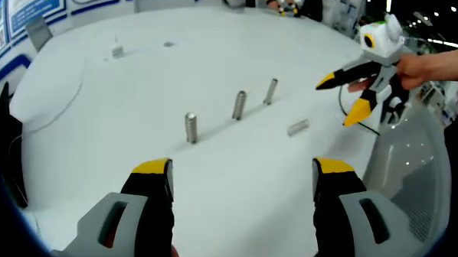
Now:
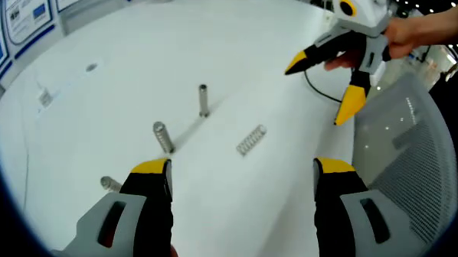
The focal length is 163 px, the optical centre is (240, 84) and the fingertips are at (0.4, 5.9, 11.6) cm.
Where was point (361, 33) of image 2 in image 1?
[378, 63]
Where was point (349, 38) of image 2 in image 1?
[370, 67]
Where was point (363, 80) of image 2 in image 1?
[370, 96]
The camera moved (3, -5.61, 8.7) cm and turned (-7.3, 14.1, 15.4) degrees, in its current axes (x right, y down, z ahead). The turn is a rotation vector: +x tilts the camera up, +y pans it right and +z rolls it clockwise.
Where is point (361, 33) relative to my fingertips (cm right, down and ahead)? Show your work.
In image 1: (378, 63)
Lens distortion: too large to triangulate
Estimated depth ~ 17.5 cm
Right of the camera ~ 17.1 cm
Down from the camera ~ -7.3 cm
From the fingertips = (right, down, depth) - fingertips = (17.1, -7.3, 17.5) - (0.4, 5.9, 11.6) = (16.7, -13.2, 5.9) cm
Between the fingers? no
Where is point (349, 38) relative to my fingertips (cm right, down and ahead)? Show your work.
In image 1: (370, 67)
Lens distortion: too large to triangulate
Estimated depth ~ 19.7 cm
Right of the camera ~ 16.4 cm
Down from the camera ~ -6.9 cm
From the fingertips = (right, down, depth) - fingertips = (16.4, -6.9, 19.7) - (0.4, 5.9, 11.6) = (16.0, -12.8, 8.1) cm
Between the fingers? no
